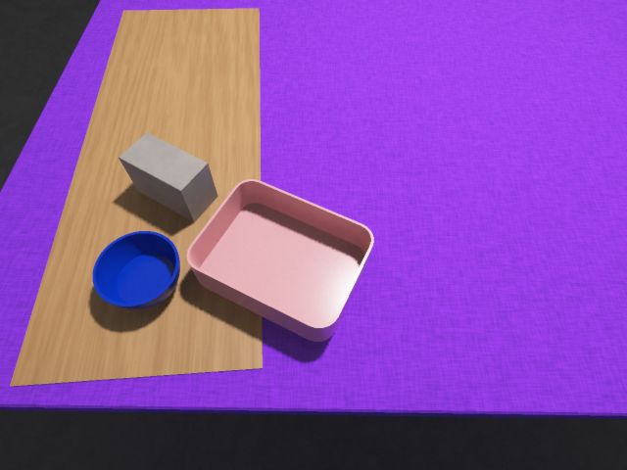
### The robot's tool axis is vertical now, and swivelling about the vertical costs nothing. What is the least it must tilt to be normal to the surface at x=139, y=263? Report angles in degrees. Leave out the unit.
0

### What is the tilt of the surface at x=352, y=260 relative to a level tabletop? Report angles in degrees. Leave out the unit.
0

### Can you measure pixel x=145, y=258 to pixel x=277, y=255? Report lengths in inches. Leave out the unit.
5.3

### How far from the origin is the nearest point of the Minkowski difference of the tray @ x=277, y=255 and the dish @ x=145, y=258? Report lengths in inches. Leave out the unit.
0.4

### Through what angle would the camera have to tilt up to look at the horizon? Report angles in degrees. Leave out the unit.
59

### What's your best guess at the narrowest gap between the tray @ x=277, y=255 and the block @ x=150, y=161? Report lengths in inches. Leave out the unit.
1.3

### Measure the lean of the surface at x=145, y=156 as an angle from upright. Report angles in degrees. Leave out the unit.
90

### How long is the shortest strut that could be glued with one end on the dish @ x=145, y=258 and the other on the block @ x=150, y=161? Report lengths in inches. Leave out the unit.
1.5

